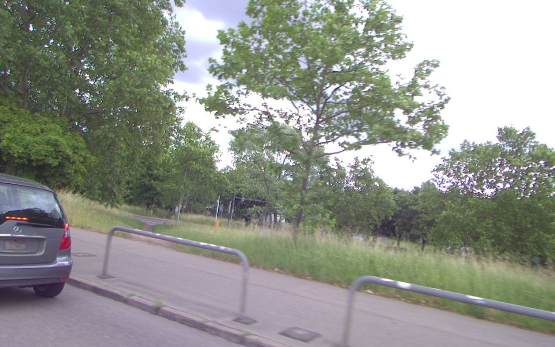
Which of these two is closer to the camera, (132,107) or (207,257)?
(207,257)

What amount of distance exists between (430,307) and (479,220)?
34386 millimetres

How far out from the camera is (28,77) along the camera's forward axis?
66.4 ft

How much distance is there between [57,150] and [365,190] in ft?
129

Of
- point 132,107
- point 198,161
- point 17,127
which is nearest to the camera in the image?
point 17,127

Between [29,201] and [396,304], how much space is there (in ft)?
20.7

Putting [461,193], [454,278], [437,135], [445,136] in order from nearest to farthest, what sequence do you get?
[454,278] < [437,135] < [445,136] < [461,193]

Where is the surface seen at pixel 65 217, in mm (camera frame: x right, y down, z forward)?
(-2583, 519, 5074)

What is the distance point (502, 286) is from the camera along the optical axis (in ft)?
27.5

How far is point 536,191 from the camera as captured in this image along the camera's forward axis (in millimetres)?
35161

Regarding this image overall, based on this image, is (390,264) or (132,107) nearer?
(390,264)

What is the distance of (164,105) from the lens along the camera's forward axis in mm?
20228

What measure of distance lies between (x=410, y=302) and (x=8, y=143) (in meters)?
16.0

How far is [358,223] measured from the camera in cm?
5172

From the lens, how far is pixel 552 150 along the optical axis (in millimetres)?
36637

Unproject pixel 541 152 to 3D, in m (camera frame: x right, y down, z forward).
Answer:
(21.97, -1.66, 34.78)

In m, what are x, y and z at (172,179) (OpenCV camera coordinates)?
(-11.54, 0.71, 45.99)

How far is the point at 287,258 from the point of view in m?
10.1

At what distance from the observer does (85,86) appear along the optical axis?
21.4m

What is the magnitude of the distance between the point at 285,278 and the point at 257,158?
40.5 meters

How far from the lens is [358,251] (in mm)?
10489

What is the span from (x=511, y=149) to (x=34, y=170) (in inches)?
1583
